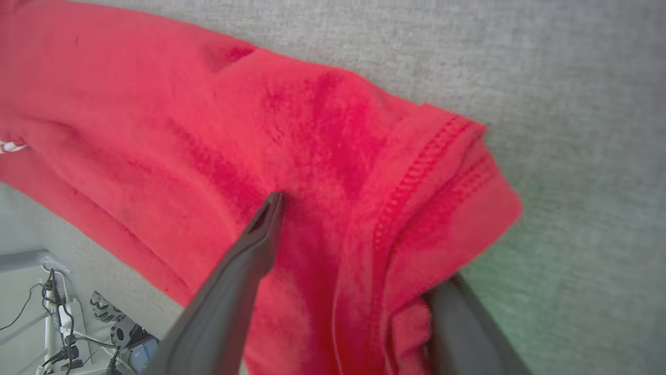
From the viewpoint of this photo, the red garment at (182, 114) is 4.9 in away.
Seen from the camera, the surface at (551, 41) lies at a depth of 2.9 in.
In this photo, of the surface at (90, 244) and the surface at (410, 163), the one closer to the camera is the surface at (410, 163).
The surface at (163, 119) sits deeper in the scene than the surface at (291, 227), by 1.0 in.
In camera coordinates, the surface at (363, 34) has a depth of 3.8 in.
